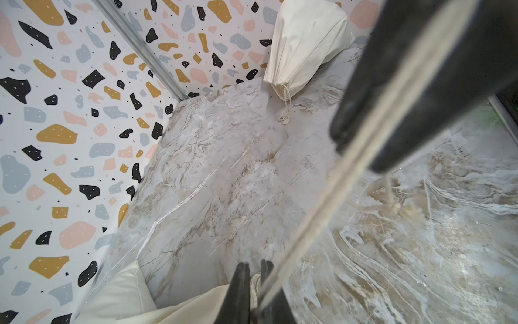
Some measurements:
forward reach from the fingertips to the cream cloth drawstring soil bag at (312,33): 38.6 cm
TCP to the pale drawstring at (285,119) along tool axis: 33.7 cm
the pale drawstring at (285,119) left or right of hand: Right
